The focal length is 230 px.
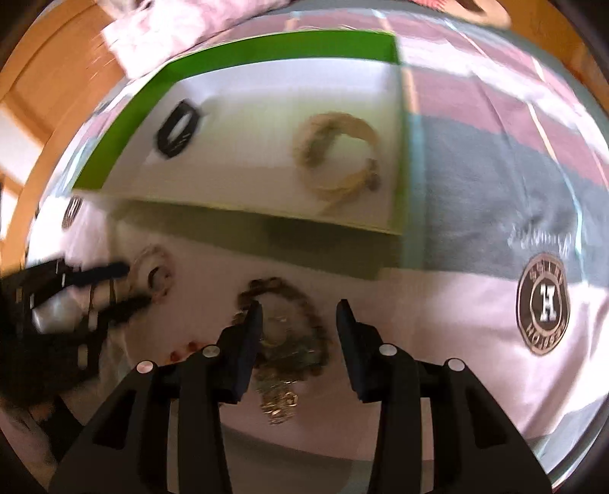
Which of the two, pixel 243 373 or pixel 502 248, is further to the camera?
pixel 502 248

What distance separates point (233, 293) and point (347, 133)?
14.0 cm

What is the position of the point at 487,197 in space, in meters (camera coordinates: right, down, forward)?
(0.148, -0.040, 0.139)

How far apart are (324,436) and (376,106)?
0.271 meters

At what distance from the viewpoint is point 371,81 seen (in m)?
0.187

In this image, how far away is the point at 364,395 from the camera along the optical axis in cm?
6.4

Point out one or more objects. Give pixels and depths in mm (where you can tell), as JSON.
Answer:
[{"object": "pale cloth", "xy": [475, 304], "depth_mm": 119}, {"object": "striped cloth", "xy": [475, 125], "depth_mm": 163}, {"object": "green tray", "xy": [236, 49]}, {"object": "round dark emblem", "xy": [543, 307]}]

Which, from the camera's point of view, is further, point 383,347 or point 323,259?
point 323,259

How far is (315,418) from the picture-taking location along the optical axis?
0.116 metres

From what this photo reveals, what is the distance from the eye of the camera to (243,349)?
82mm

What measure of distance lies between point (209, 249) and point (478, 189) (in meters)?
0.216

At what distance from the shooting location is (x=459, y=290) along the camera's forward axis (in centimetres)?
12.4

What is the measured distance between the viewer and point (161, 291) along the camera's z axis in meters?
0.163

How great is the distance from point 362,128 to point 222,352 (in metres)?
0.159

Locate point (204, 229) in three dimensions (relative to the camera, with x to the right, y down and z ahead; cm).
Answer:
(-7.6, -1.4, 17.3)

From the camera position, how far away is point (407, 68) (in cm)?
20.7

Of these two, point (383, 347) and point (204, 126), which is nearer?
point (383, 347)

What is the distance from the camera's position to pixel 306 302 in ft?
0.464
